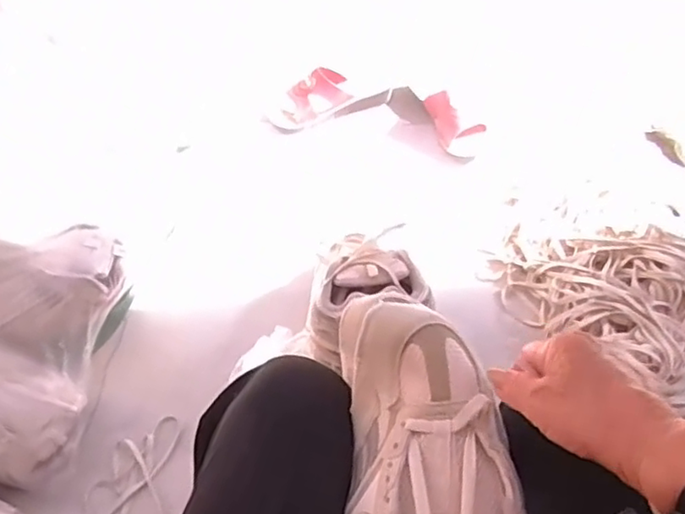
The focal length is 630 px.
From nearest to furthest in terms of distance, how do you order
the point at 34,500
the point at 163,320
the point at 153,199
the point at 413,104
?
1. the point at 34,500
2. the point at 163,320
3. the point at 153,199
4. the point at 413,104

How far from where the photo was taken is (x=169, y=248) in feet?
3.250

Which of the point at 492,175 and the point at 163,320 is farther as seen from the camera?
the point at 492,175

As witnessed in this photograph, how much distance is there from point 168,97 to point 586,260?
0.739 m

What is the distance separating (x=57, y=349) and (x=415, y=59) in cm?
84.8

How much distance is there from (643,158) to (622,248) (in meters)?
0.235

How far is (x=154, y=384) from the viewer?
89.5 cm

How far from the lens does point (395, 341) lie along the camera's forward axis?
41.4 centimetres

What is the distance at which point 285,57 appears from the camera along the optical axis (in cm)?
117.1

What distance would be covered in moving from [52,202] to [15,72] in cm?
21.6

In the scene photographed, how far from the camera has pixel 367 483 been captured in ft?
1.323

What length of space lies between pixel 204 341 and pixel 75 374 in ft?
0.583

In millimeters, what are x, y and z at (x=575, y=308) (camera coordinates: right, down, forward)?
(316, 69, 856)

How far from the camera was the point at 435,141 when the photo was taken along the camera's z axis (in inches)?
43.30

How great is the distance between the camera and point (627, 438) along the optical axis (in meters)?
0.300

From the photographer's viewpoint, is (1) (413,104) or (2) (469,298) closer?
(2) (469,298)

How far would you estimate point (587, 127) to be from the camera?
1.112 meters

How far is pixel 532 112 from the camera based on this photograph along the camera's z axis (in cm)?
115.0

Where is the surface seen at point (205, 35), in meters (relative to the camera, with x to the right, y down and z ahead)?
(-0.248, -0.400, 1.139)

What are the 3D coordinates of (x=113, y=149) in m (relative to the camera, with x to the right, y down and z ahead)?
(-0.387, -0.182, 1.069)

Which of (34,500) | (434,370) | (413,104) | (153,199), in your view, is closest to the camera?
(434,370)

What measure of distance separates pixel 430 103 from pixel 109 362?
2.219 feet
